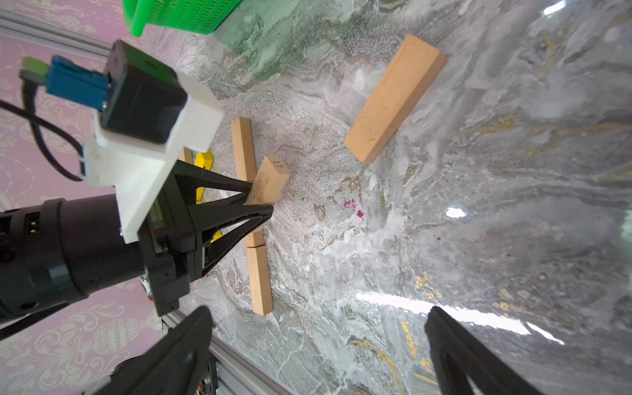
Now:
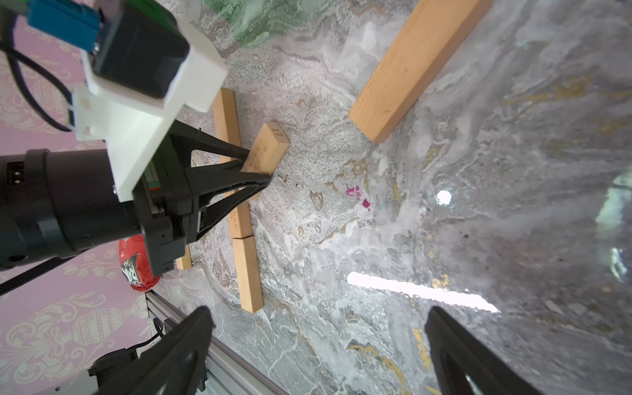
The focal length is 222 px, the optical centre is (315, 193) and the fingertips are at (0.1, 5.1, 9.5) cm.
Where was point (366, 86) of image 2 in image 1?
[356, 119]
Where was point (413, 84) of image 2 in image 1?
[391, 119]
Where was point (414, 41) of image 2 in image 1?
[391, 87]
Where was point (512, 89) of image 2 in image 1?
[464, 123]
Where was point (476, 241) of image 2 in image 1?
[446, 243]
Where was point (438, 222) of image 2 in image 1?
[417, 228]
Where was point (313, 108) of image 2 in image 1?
[316, 135]
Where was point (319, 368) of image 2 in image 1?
[322, 366]
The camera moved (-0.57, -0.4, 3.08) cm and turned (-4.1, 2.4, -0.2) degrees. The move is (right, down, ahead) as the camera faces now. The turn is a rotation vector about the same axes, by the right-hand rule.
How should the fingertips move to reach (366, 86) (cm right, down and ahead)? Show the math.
Match in image 1: (356, 119)
Lens distortion: small
Corrected for the turn = (356, 119) rotated by (4.1, -2.4, 0.2) degrees = (348, 102)
Disparity in x = 348 − 366 = -18 px
Pixels from centre = 348 − 315 = 33 px
Depth = (focal length × move right − pixels from centre × move ahead) / disparity = (222 × (-0.57) − 33 × 3.08) / (-18) = (-126.54 − 101.64) / (-18) = -228.18 / (-18) = 12.7 cm
Right of the camera ≈ 2.9 cm
Down from the camera ≈ -5.7 cm
From the fingertips = (right, down, depth) − fingertips = (2.9, -5.7, 12.7) − (0.1, 5.1, 9.5) = (2.8, -10.8, 3.2) cm
Between the fingers? no
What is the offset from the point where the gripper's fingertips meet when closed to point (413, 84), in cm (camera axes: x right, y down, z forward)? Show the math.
Match in image 1: (391, 119)
Lens distortion: small
Corrected for the turn = (391, 119) rotated by (4.1, -2.4, 0.2) degrees = (383, 102)
Disparity in x = 383 − 413 = -30 px
Pixels from centre = 383 − 315 = 68 px
Depth = (focal length × move right − pixels from centre × move ahead) / disparity = (222 × (-0.57) − 68 × 3.08) / (-30) = (-126.54 − 209.44) / (-30) = -335.98 / (-30) = 11.2 cm
Right of the camera ≈ 4.9 cm
Down from the camera ≈ -5.2 cm
From the fingertips = (right, down, depth) − fingertips = (4.9, -5.2, 11.2) − (0.1, 5.1, 9.5) = (4.8, -10.3, 1.7) cm
Between the fingers? no
